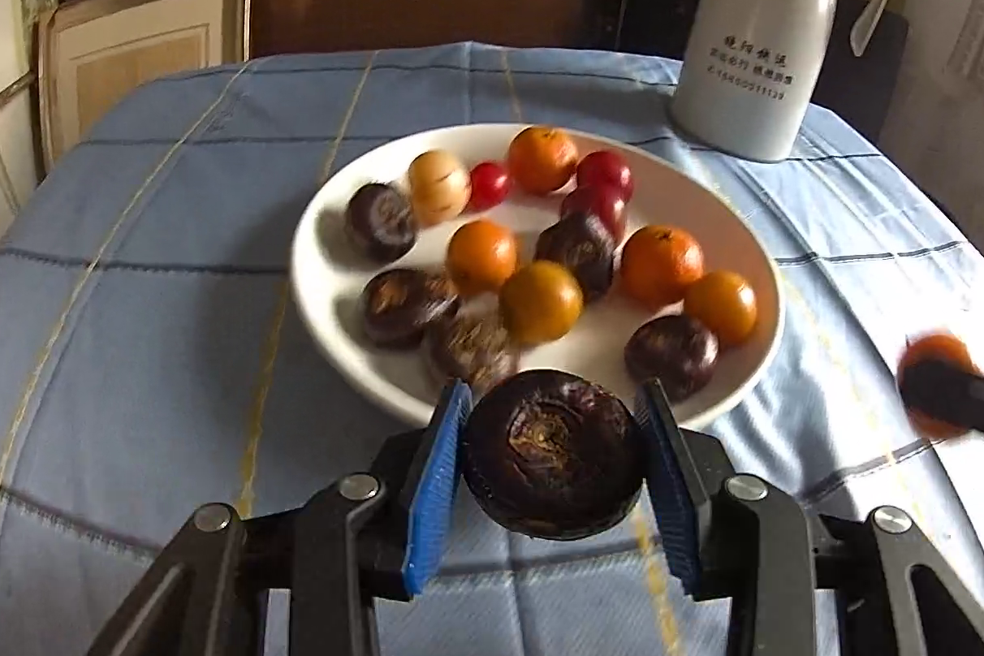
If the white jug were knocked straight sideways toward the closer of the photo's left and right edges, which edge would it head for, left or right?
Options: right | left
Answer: right
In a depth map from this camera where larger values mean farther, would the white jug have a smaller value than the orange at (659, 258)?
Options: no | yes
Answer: no
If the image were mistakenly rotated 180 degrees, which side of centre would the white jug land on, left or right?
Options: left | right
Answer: left
